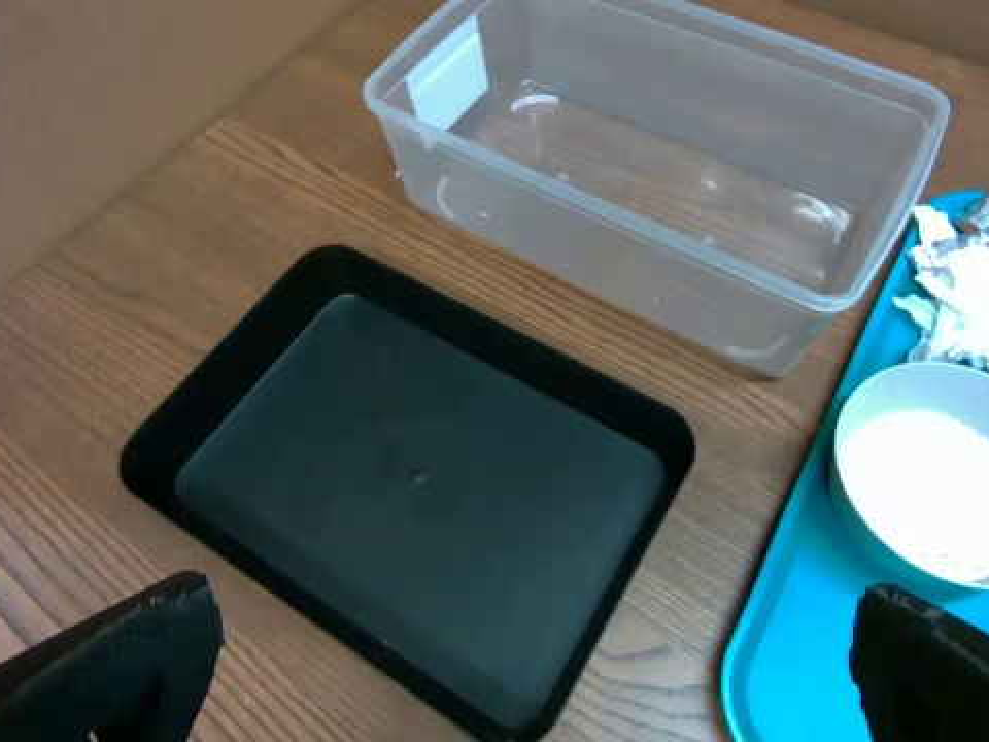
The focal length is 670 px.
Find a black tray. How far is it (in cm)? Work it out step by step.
Position in the image: (427, 475)
Endpoints: (195, 370), (618, 596)
Apparent span = √((618 - 195)² + (596 - 370)²) = 480 px
Physical span ≈ 27.1 cm
Depth = focal length × physical span / apparent span = 670 × 27.1 / 480 = 37.8 cm
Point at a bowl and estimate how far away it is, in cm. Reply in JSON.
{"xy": [940, 388], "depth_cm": 37.1}
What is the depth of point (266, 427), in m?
0.408
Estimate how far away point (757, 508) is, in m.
0.375
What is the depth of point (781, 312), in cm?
34.9
